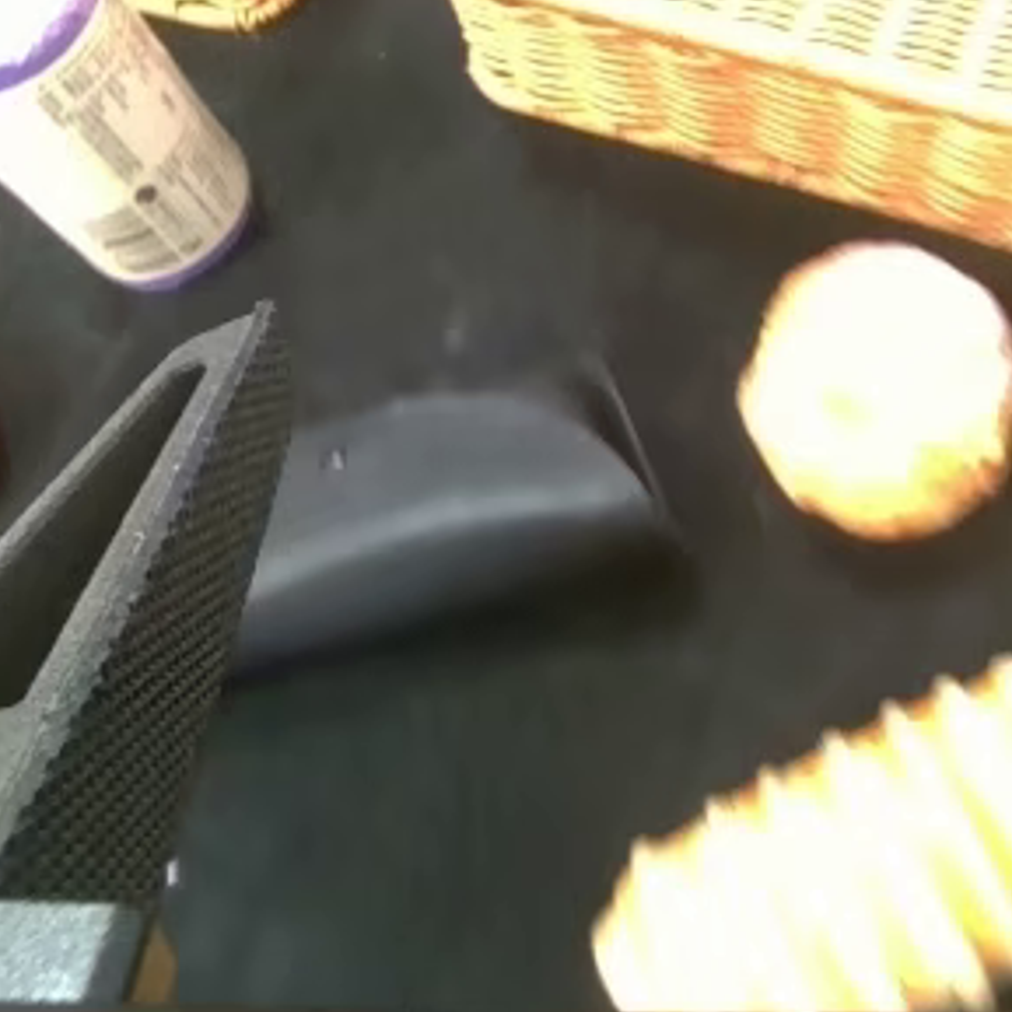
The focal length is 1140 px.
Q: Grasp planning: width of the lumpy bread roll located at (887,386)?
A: About 7.2 centimetres
